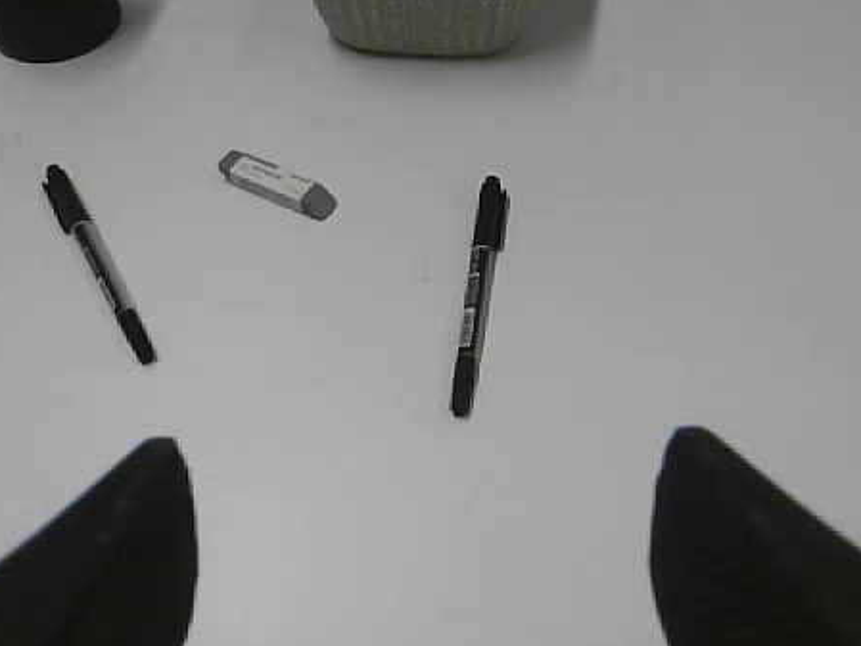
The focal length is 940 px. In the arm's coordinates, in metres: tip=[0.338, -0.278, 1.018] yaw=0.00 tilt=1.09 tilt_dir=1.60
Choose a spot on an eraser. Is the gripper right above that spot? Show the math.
Eraser: at (248, 173)
Going straight down, the gripper lands: below the picture
Error right in the picture ~ -0.096 m
Error up in the picture ~ 0.299 m
Picture right, in the arm's axes = (cos(yaw), sin(yaw)) = (cos(0.00), sin(0.00)) = (1.000, 0.000)
Picture up, in the arm's axes = (-sin(yaw), cos(yaw)) = (0.000, 1.000)
Move = error right * picture right + error up * picture up = -0.096 * (1.000, 0.000) + 0.299 * (0.000, 1.000) = (-0.096, 0.299) m
New position = tip + move = (0.338, -0.278) + (-0.096, 0.299) = (0.242, 0.021) m
Distance to move = sqrt((-0.096)**2 + 0.299**2) = 0.314 m
Lined up (within 0.02 m)? 0.314 >= 0.02, so no
